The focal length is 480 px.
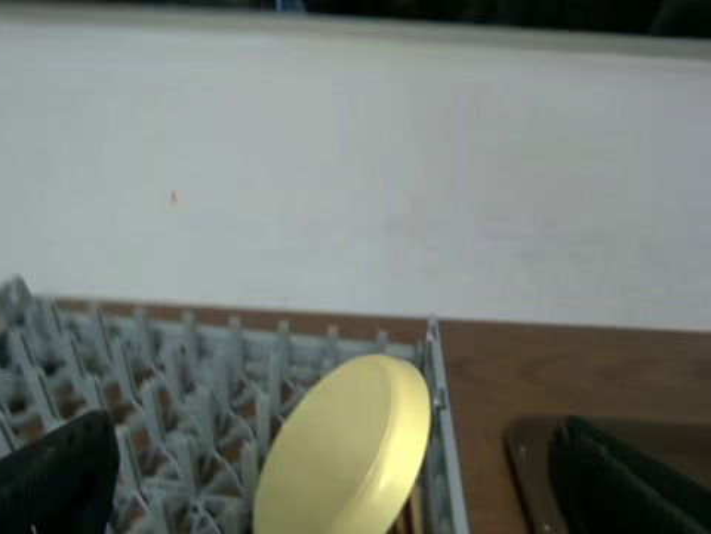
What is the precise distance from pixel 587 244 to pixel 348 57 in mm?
390

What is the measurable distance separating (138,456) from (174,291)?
27.2 centimetres

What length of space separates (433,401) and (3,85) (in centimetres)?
58.8

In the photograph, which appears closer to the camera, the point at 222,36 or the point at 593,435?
the point at 593,435

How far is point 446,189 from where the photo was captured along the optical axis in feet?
1.987

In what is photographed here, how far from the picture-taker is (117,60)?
52.5cm

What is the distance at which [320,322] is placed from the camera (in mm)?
677

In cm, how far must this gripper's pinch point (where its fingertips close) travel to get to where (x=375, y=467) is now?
22.4

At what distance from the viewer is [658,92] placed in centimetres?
55.3

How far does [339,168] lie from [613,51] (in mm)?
327

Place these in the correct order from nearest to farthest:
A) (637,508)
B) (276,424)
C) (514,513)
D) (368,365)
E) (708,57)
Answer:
(637,508)
(368,365)
(514,513)
(276,424)
(708,57)

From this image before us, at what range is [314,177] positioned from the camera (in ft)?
1.953

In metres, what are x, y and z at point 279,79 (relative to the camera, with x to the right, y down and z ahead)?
(-0.086, -0.212, 0.540)

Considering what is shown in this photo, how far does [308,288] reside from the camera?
26.47 inches

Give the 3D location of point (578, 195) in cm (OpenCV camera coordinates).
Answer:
(27.8, -9.0, 61.2)

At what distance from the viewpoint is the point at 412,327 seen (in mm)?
681

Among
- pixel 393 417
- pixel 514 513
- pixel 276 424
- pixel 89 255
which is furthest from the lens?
pixel 89 255

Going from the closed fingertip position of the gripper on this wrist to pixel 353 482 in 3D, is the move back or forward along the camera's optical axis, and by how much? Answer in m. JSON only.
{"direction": "forward", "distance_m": 0.208}

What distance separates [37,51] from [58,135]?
0.094 m

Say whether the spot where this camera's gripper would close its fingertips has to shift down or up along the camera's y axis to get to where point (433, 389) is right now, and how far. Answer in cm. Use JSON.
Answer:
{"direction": "down", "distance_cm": 8.2}

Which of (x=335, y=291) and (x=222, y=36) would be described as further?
(x=335, y=291)

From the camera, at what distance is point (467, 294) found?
0.682 metres

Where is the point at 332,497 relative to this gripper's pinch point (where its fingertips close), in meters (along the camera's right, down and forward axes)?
(-0.010, 0.115, 0.214)

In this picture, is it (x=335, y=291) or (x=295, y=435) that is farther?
(x=335, y=291)

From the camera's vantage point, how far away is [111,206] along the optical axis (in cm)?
60.9

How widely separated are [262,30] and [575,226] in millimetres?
450

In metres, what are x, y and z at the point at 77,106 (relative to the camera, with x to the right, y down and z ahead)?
(-0.326, -0.189, 0.548)
